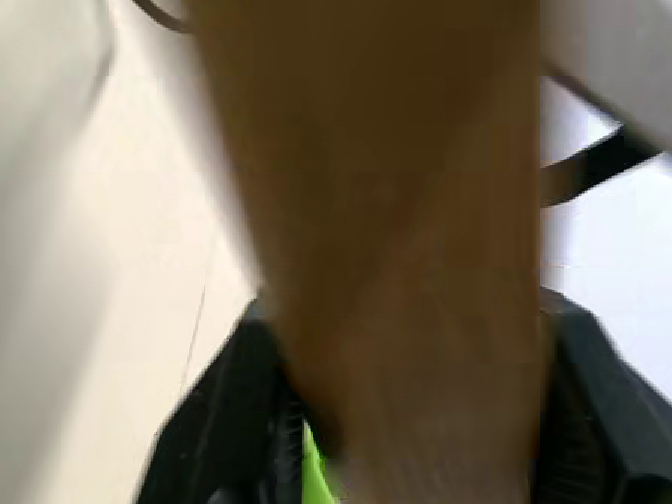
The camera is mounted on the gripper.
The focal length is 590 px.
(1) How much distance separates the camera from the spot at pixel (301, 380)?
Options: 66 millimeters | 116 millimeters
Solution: 66 millimeters
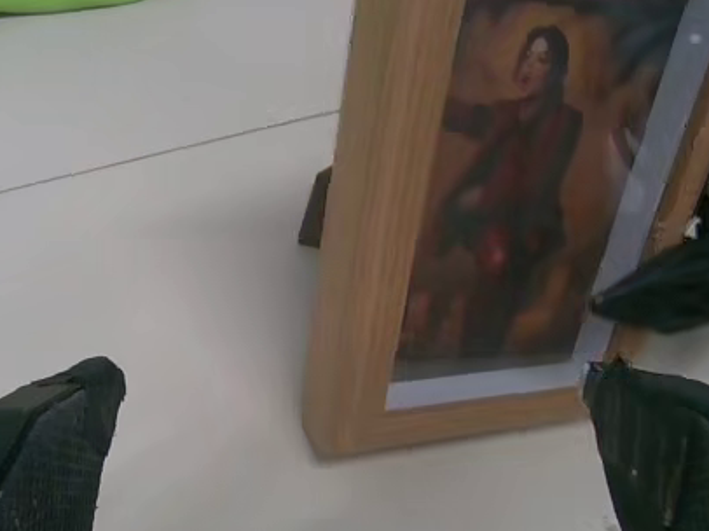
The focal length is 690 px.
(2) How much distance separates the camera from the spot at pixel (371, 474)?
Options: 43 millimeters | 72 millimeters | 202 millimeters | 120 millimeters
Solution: 202 millimeters
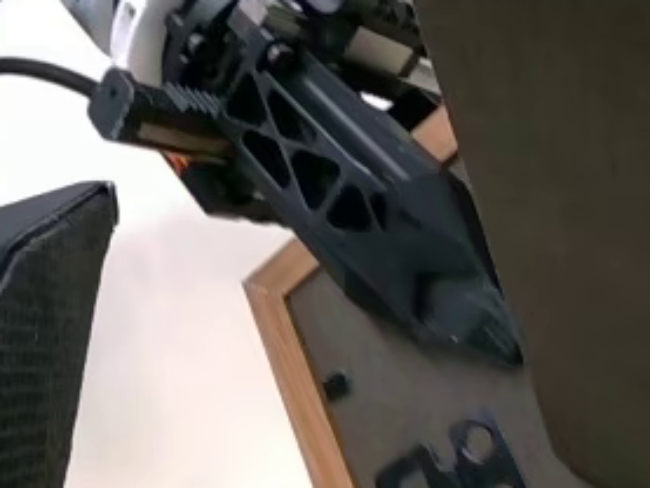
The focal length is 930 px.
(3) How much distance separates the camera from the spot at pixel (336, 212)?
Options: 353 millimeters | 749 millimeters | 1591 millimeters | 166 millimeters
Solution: 166 millimeters
